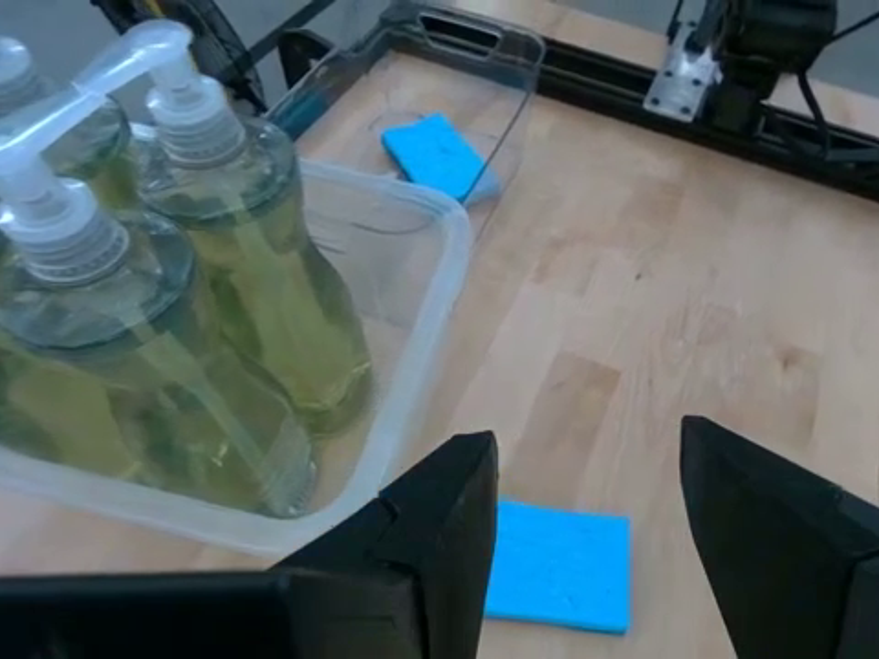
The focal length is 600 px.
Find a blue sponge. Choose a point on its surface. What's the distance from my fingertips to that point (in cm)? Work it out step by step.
Where the fingertips would meet: pixel (583, 439), depth ≈ 11.0 cm
Blue sponge: pixel (563, 550), depth ≈ 33.9 cm
Ahead = object depth - fingertip depth = 33.9 - 11.0 = 22.9 cm
Right of the fingertips ≈ 1.0 cm
Down from the fingertips ≈ 10.4 cm
Distance = √(ahead² + right² + down²) = √(22.9² + 1.0² + 10.4²) = 25.2 cm
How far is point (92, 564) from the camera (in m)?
0.33
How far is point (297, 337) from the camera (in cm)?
29.8
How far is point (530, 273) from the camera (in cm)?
47.4
